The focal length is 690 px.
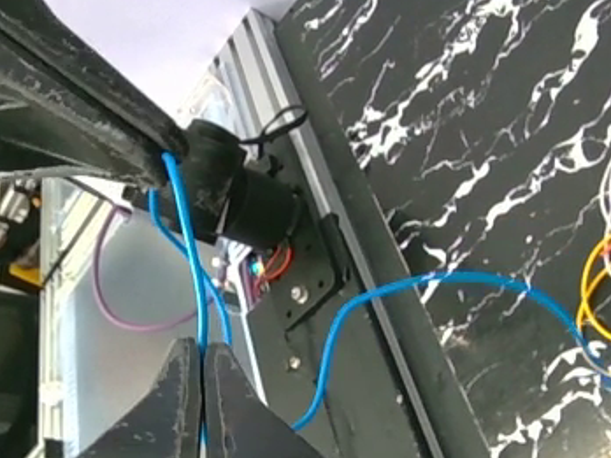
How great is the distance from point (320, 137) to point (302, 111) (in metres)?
0.043

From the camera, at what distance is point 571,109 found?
16.96 inches

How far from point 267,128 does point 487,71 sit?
9.52 inches

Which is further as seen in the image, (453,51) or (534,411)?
(453,51)

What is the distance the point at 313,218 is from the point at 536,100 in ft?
0.636

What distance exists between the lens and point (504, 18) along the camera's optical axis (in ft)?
1.626

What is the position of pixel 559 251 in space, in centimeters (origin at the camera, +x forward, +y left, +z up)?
(40.6, -14.0, -1.3)

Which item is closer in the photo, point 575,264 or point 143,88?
point 575,264

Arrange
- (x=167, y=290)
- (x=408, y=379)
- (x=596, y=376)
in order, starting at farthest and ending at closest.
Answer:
(x=167, y=290) → (x=408, y=379) → (x=596, y=376)

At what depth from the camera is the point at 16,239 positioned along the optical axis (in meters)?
1.503

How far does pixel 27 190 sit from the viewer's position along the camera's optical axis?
1.355 meters

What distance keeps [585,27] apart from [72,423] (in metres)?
0.705

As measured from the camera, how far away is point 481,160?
1.544ft

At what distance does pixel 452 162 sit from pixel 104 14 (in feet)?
1.526

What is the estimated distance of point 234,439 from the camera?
0.287ft

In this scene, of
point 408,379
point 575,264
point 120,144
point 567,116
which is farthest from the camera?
point 408,379

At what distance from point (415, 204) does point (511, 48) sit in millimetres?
120

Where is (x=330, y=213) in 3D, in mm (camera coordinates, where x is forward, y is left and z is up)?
(558, -19, 12)

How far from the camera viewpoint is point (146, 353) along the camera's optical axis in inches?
28.99

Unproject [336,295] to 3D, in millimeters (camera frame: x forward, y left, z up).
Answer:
(526, -22, -51)

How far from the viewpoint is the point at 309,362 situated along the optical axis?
0.525 metres

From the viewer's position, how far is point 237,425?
93 mm
